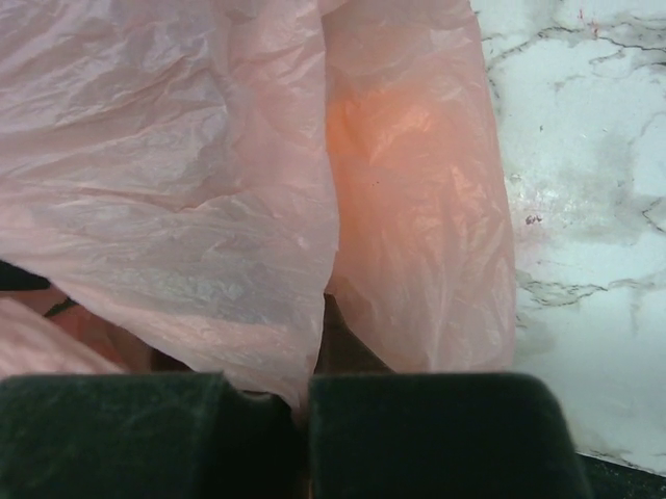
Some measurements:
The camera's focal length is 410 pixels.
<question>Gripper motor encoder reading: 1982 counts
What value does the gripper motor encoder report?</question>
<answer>The gripper motor encoder reports 1982 counts.</answer>
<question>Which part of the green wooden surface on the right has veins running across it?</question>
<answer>The surface on the right is not green wood but white with grey, marble-like veins.</answer>
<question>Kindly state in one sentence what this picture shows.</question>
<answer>The picture shows a dark gripper at crumpled, translucent pink plastic lying on a white marble-patterned surface.</answer>
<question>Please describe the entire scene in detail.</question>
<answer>Thin, crumpled, translucent pink plastic fills the left and centre of the view, with an orange patch showing near its middle. To the right lies a white surface with grey marble-like veining and a few small reddish marks. Two dark gripper fingers extend along the bottom edge.</answer>
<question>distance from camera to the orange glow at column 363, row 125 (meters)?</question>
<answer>The depth is 0.198 metres.</answer>
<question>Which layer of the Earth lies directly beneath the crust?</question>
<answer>The mantle</answer>
